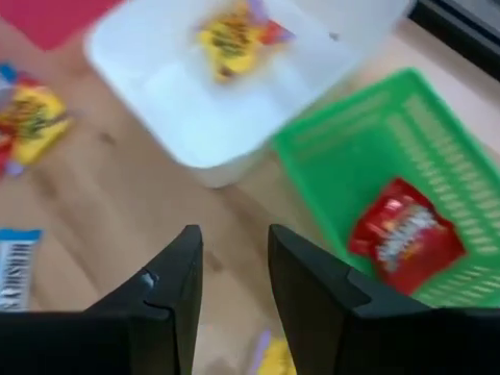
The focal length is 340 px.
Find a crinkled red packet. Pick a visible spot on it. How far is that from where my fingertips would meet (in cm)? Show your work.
Where the fingertips would meet: at (243, 243), depth ≈ 10.9 cm
Crinkled red packet: at (403, 234), depth ≈ 23.6 cm
Ahead = object depth - fingertip depth = 23.6 - 10.9 = 12.7 cm
Right of the fingertips ≈ 12.5 cm
Down from the fingertips ≈ 1.6 cm
Total distance = sqrt(ahead^2 + right^2 + down^2) = sqrt(12.7^2 + 12.5^2 + 1.6^2) = 17.9 cm
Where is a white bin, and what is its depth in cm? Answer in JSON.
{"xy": [210, 120], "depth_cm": 29.1}
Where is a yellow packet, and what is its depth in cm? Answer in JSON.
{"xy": [35, 115], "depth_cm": 29.6}
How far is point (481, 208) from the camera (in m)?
0.225
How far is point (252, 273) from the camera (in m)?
0.258
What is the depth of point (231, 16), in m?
0.288
